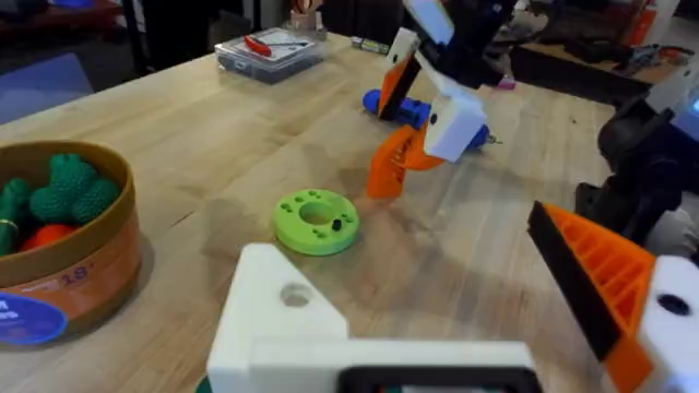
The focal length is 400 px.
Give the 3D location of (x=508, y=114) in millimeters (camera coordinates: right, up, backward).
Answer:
(297, 158, -728)

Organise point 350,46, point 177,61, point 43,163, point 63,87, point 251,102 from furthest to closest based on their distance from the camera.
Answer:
point 177,61, point 63,87, point 350,46, point 251,102, point 43,163

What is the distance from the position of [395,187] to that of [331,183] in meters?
0.079

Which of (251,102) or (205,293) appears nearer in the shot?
(205,293)

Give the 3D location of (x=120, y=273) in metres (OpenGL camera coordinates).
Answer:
(-0.169, -0.055, -0.298)

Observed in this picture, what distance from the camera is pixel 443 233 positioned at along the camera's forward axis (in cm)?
44.2

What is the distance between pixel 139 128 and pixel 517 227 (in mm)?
505

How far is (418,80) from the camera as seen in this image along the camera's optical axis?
0.815 m

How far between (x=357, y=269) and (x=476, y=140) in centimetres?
30.5

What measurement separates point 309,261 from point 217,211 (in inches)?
4.76

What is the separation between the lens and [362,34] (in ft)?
4.964

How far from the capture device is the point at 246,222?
417 millimetres

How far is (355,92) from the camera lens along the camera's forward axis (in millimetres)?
730

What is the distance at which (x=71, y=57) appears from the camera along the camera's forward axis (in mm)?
1398

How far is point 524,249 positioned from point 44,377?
43.9cm

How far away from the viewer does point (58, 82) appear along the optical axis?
1.357 meters

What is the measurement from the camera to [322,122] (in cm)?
61.6

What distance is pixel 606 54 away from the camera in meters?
1.708

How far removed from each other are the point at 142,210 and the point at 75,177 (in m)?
0.123

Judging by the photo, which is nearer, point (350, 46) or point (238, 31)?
point (350, 46)

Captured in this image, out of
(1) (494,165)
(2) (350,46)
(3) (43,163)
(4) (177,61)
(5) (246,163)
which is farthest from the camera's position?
(4) (177,61)

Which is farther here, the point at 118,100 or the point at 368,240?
the point at 118,100

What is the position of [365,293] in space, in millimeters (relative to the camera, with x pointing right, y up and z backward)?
(17, -84, -361)
